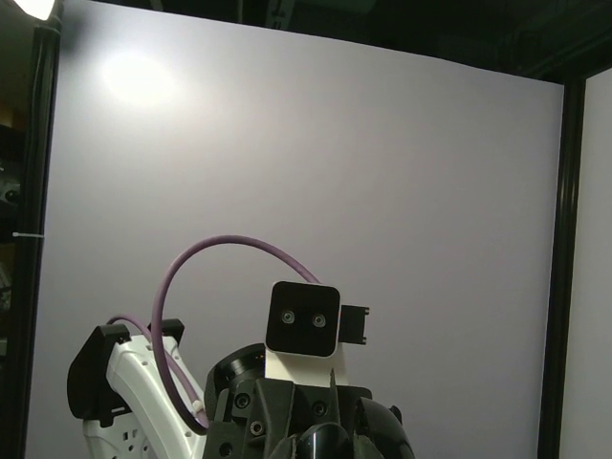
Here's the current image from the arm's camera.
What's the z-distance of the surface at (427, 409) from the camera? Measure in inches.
32.4in

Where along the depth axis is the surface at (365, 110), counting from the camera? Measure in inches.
31.0in

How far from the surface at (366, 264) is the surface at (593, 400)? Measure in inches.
20.0in

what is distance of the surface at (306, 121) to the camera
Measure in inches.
30.2in

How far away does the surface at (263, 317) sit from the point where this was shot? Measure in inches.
30.1in

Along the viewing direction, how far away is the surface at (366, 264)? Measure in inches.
31.3in

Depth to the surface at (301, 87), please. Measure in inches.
30.1in

